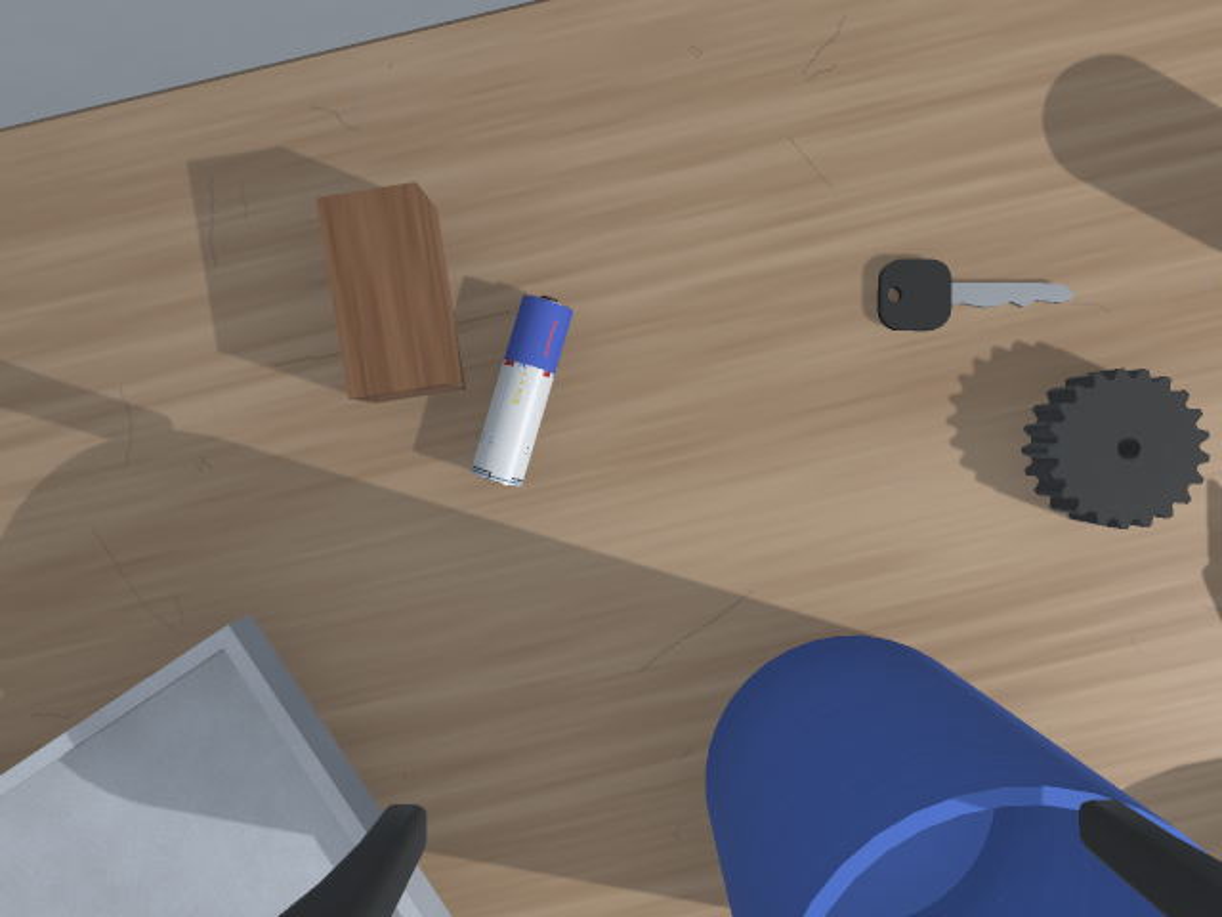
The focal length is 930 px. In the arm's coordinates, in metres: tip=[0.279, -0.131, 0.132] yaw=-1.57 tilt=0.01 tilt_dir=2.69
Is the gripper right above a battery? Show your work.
Battery: pixel (522, 390)
Spot straight below the gripper: (693, 649)
Gap right in the image: about -0.046 m
Gap up in the image: about 0.071 m
Image right, in the arm's axes = (cos(yaw), sin(yaw)) = (cos(-1.57), sin(-1.57)) = (0.001, -1.000)
Image up, in the arm's axes = (-sin(yaw), cos(yaw)) = (1.000, 0.001)
Move = gap right * image right + gap up * image up = -0.046 * (0.001, -1.000) + 0.071 * (1.000, 0.001) = (0.071, 0.046) m
Goal = tip + move = (0.279, -0.131) + (0.071, 0.046) = (0.350, -0.085) m
Distance to move = sqrt(0.071^2 + 0.046^2) = 0.085 m
Lined up (within 0.02 m)? 0.085 >= 0.02, so no
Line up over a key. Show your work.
Key: pixel (938, 295)
Spot straight below the gripper: (693, 649)
Gap right in the image: about 0.067 m
Gap up in the image: about 0.097 m
Image right, in the arm's axes = (cos(yaw), sin(yaw)) = (cos(-1.57), sin(-1.57)) = (0.001, -1.000)
Image up, in the arm's axes = (-sin(yaw), cos(yaw)) = (1.000, 0.001)
Move = gap right * image right + gap up * image up = 0.067 * (0.001, -1.000) + 0.097 * (1.000, 0.001) = (0.097, -0.067) m
Goal = tip + move = (0.279, -0.131) + (0.097, -0.067) = (0.376, -0.198) m
Distance to move = sqrt(0.097^2 + (-0.067)^2) = 0.118 m
Lined up before moving (within 0.02 m)? 0.118 >= 0.02, so no
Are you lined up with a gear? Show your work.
Gear: pixel (1116, 447)
Spot straight below the gripper: (693, 649)
Gap right in the image: about 0.109 m
Gap up in the image: about 0.055 m
Image right, in the arm's axes = (cos(yaw), sin(yaw)) = (cos(-1.57), sin(-1.57)) = (0.001, -1.000)
Image up, in the arm's axes = (-sin(yaw), cos(yaw)) = (1.000, 0.001)
Move = gap right * image right + gap up * image up = 0.109 * (0.001, -1.000) + 0.055 * (1.000, 0.001) = (0.055, -0.109) m
Goal = tip + move = (0.279, -0.131) + (0.055, -0.109) = (0.334, -0.240) m
Distance to move = sqrt(0.055^2 + (-0.109)^2) = 0.122 m
Lined up (within 0.02 m)? 0.122 >= 0.02, so no
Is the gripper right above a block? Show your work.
Block: pixel (390, 293)
Spot straight below the gripper: (693, 649)
Gap right in the image: about -0.077 m
Gap up in the image: about 0.095 m
Image right, in the arm's axes = (cos(yaw), sin(yaw)) = (cos(-1.57), sin(-1.57)) = (0.001, -1.000)
Image up, in the arm's axes = (-sin(yaw), cos(yaw)) = (1.000, 0.001)
Move = gap right * image right + gap up * image up = -0.077 * (0.001, -1.000) + 0.095 * (1.000, 0.001) = (0.095, 0.077) m
Goal = tip + move = (0.279, -0.131) + (0.095, 0.077) = (0.374, -0.054) m
Distance to move = sqrt(0.095^2 + 0.077^2) = 0.122 m
Lined up (within 0.02 m)? 0.122 >= 0.02, so no
